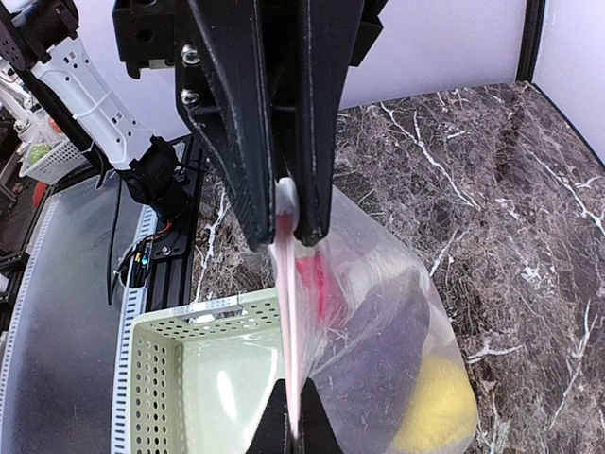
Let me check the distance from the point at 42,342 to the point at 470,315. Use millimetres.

704 mm.

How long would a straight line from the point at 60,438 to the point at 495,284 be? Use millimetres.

674 mm.

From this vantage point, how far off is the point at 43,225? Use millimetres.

661 mm.

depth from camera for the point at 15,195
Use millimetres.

2460 mm.

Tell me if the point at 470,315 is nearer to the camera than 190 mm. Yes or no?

No.

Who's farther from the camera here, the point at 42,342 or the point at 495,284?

The point at 42,342.

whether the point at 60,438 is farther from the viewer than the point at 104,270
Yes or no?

No.

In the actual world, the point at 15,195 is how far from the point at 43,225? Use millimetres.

2861 mm.

